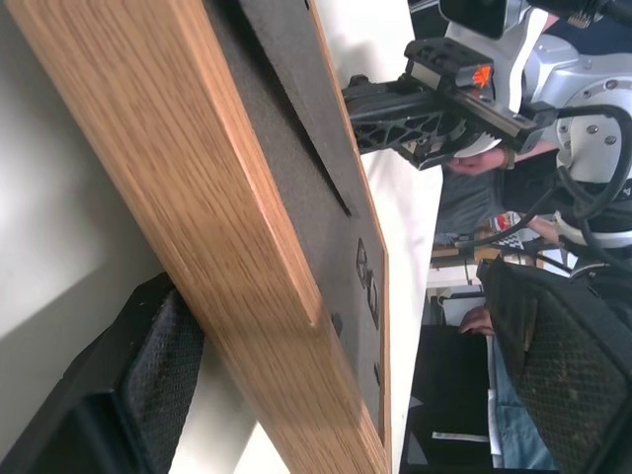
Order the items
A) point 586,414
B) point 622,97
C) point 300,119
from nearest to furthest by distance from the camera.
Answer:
point 586,414
point 300,119
point 622,97

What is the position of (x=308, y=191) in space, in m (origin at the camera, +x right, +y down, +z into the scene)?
(-0.002, -0.013, 0.103)

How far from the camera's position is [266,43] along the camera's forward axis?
8.2cm

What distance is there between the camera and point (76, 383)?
0.188ft

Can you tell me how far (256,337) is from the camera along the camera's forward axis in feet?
0.24

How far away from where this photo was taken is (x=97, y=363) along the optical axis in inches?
2.32

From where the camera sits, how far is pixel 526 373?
0.251 feet

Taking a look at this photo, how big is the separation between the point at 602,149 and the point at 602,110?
0.088ft

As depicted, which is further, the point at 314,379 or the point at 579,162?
the point at 579,162

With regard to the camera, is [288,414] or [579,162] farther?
[579,162]

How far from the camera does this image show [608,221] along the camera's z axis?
0.892ft

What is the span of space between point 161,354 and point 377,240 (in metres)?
0.14

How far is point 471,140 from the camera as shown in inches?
8.45

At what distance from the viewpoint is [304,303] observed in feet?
0.22

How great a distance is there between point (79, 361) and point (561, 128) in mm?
299

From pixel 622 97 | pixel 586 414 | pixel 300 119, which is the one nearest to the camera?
pixel 586 414

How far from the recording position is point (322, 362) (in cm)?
7.2

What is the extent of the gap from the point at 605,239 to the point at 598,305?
26.8 centimetres

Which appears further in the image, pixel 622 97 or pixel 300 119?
pixel 622 97

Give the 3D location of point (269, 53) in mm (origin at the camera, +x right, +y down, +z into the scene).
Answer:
(-10, -40, 84)

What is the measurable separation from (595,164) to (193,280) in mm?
285

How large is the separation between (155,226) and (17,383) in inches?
1.40

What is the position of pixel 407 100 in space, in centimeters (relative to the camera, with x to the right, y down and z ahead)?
(4.6, -6.9, 19.3)
